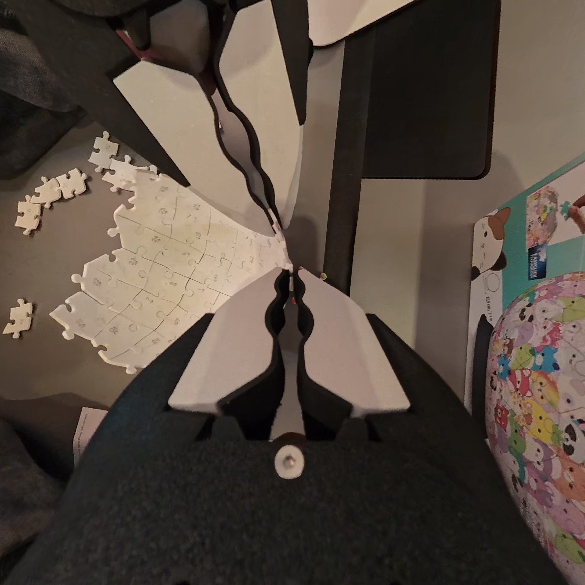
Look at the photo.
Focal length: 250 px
Operator: What's the range from the camera to point (26, 232)?
[1] 253 millimetres
[2] 405 millimetres
[3] 647 millimetres
[4] 158 millimetres
Robot: [1] 253 millimetres
Operator: Estimate how far from the lens point (386, 286) is.
[1] 195 millimetres
[2] 114 millimetres
Robot: [1] 195 millimetres
Operator: Depth check: is point (30, 302) in front of point (390, 191) from the camera's point of view?
[1] No
[2] Yes
Robot: [1] No
Operator: the camera and point (9, 256) less than 500 millimetres apart?
[1] Yes
[2] No
Robot: [1] Yes
